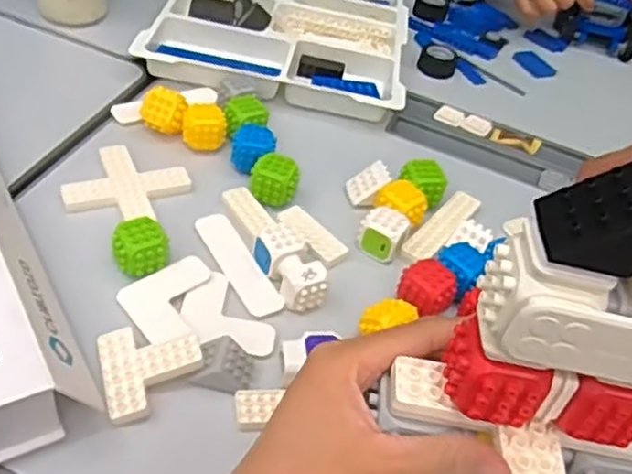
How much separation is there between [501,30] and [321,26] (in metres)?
0.26

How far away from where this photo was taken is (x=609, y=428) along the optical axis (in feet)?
0.87

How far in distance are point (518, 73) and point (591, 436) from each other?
25.40 inches

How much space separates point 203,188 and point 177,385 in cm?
20.1

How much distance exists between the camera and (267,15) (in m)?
0.77

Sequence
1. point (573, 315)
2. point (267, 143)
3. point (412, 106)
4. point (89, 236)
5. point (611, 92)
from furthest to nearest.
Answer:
point (611, 92) → point (412, 106) → point (267, 143) → point (89, 236) → point (573, 315)

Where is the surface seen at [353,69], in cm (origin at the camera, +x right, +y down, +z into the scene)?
(4.0, -17.9, 75.9)

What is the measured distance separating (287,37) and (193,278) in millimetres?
357

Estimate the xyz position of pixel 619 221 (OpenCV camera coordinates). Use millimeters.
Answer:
(89, -4, 214)

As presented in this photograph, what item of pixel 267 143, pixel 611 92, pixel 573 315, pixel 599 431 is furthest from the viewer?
pixel 611 92

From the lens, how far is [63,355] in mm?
414

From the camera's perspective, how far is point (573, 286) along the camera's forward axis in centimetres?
23.1

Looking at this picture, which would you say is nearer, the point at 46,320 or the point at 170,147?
the point at 46,320

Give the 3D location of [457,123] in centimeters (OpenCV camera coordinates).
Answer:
(14.6, -11.8, 74.3)

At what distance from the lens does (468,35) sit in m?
0.90

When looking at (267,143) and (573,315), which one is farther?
(267,143)

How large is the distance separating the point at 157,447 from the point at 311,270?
0.543 ft

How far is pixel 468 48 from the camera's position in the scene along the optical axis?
877 millimetres

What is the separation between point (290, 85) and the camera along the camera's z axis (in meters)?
0.70

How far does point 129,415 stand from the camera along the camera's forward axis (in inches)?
16.78

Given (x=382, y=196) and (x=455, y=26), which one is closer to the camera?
(x=382, y=196)

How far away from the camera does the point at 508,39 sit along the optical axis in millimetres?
901

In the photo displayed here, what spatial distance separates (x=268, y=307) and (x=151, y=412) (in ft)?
0.39
